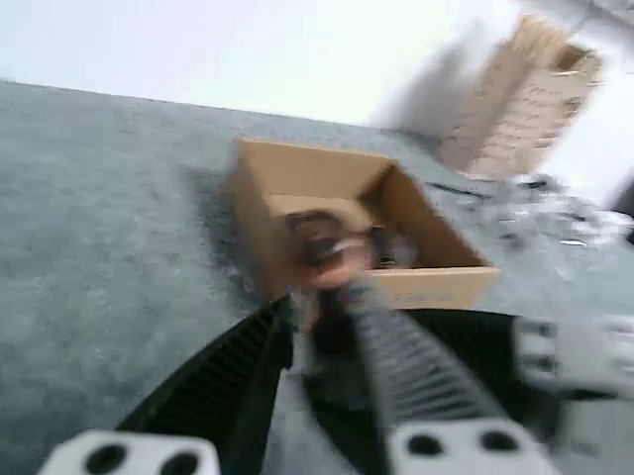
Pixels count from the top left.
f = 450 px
Distance from the spot at [221, 201] to the spot at [71, 59] (millimetres)? No need to be exact. 207 millimetres
How far do you reckon the spot at [74, 450] is from the spot at [331, 54] (millimetres)? No need to be exact. 507 millimetres
So how far away from us is the spot at [577, 107] in this picture (millimetres)? No need to be exact. 569 millimetres
depth from camera for the spot at [331, 54]
(in millimetres) No need to be exact. 513 millimetres
Distance from the spot at [418, 51] to the spot at [577, 107] (millimetres)? No need to be exact. 214 millimetres
is the spot at [71, 59] more distant from the lens than the spot at [74, 450]
(yes/no) yes
Quick one: the spot at [418, 51] or the spot at [221, 201], which is farther out from the camera? the spot at [418, 51]
